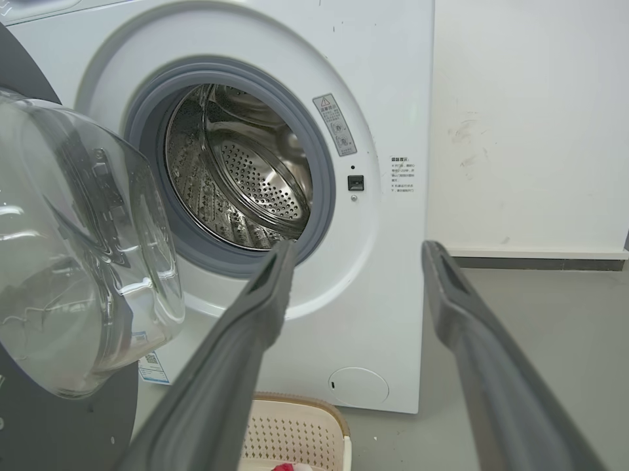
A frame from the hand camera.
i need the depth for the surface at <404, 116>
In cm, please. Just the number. 38.2
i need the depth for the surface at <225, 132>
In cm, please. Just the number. 89.6
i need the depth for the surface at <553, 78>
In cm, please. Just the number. 77.9
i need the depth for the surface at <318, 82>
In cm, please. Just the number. 41.1
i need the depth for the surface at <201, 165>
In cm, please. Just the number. 88.9
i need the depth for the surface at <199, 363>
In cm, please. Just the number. 7.0
